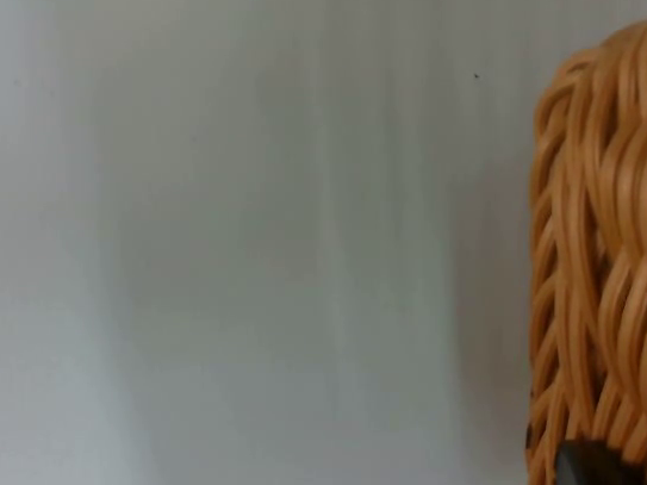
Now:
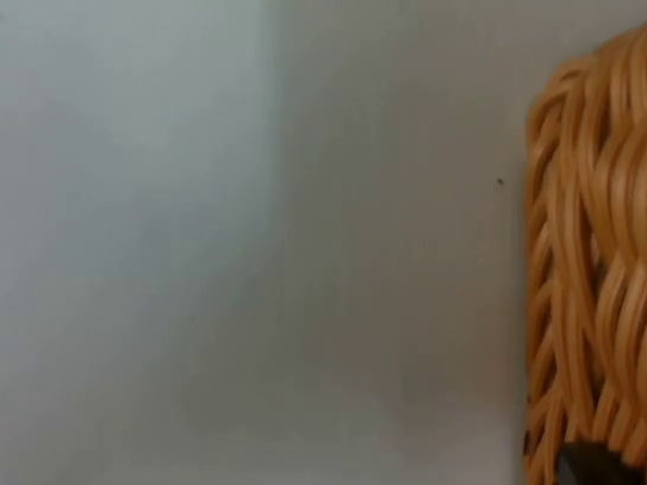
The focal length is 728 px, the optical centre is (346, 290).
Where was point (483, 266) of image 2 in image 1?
[466, 138]
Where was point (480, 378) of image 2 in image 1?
[469, 218]
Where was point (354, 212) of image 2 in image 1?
[378, 97]
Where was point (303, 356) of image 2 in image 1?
[349, 193]
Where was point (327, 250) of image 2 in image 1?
[362, 122]
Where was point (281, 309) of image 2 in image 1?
[335, 160]
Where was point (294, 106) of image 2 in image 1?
[338, 28]
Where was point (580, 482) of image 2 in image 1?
on the gripper
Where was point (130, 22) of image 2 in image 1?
out of view
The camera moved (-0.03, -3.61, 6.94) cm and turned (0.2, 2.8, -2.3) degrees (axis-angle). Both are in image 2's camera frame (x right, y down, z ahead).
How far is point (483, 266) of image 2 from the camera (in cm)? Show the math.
Same point in image 1: (466, 138)
Lens distortion: small
With the camera's turn undone = (466, 138) rotated by (-0.2, -2.8, 2.3) degrees = (436, 146)
Parallax in y = 146 - 266 = -120 px
Pixels from centre = 146 - 290 = -144 px
Depth = (focal length * move down - pixels from centre * move ahead) / parallax = (728 * (-3.61) - (-144) * 6.94) / (-120) = (-2628.08 - (-999.36)) / (-120) = -1628.72 / (-120) = 13.6 cm
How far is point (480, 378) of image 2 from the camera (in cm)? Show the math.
Same point in image 1: (469, 218)
Lens distortion: small
With the camera's turn undone = (469, 218) rotated by (-0.2, -2.8, 2.3) degrees = (435, 225)
Parallax in y = 225 - 378 = -153 px
Pixels from centre = 225 - 290 = -65 px
Depth = (focal length * move down - pixels from centre * move ahead) / parallax = (728 * (-3.61) - (-65) * 6.94) / (-153) = (-2628.08 - (-451.1)) / (-153) = -2176.98 / (-153) = 14.2 cm
